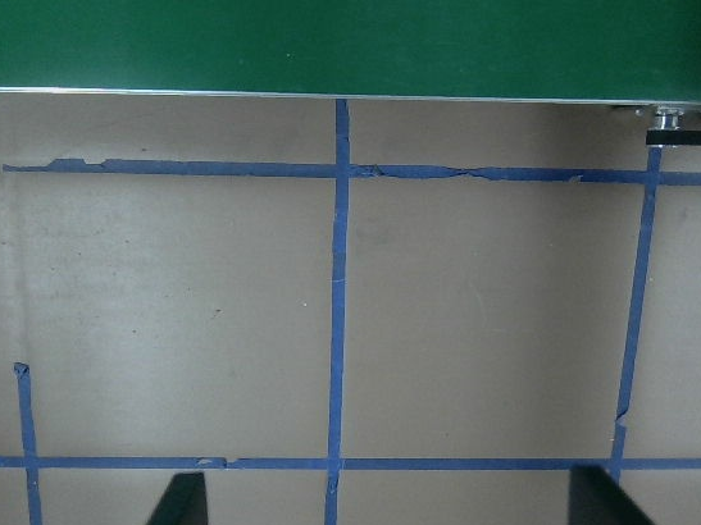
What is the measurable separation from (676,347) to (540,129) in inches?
8.48

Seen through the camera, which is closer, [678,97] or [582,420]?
[678,97]

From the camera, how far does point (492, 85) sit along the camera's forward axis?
37.3 centimetres

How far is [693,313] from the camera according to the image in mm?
487

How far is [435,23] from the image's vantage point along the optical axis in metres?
0.37

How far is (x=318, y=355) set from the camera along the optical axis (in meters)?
0.48

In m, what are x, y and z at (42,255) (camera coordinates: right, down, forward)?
(-0.237, -0.005, 0.453)

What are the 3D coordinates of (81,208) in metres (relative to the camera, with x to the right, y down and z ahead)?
(-0.204, -0.041, 0.447)

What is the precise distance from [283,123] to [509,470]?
343mm

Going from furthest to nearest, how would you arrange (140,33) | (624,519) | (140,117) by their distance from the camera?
1. (140,117)
2. (140,33)
3. (624,519)

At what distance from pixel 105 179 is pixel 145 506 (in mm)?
274

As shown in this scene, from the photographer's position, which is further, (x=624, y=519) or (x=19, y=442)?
(x=19, y=442)

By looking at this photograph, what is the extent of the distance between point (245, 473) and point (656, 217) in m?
0.39

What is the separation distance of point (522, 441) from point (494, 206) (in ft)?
0.66

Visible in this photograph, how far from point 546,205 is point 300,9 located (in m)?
0.24

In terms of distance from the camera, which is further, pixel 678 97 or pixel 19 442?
pixel 19 442

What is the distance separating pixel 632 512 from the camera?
4.76 inches

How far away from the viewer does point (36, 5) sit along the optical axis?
0.35 meters

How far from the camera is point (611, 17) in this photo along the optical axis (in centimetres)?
37.2

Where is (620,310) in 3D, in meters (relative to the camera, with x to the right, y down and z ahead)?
(0.219, 0.039, 0.483)

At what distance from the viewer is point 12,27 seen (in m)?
0.35

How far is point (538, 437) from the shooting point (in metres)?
0.50

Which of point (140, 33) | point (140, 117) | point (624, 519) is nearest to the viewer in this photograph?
point (624, 519)
